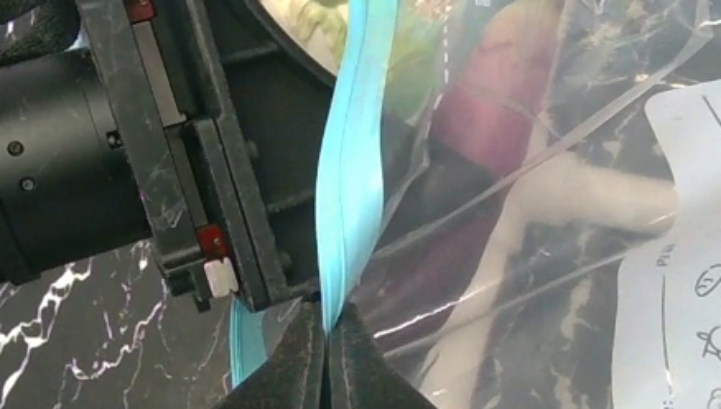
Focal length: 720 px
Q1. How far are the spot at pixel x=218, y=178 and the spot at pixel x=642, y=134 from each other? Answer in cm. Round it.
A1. 21 cm

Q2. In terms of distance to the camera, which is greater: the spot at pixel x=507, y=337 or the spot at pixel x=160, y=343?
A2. the spot at pixel x=160, y=343

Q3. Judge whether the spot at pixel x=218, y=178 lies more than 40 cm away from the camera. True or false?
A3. false

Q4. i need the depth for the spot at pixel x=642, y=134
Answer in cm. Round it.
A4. 31 cm

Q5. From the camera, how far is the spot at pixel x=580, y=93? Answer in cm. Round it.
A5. 33 cm

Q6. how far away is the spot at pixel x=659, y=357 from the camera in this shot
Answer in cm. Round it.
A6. 30 cm

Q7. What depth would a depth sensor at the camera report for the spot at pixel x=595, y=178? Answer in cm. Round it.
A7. 32 cm

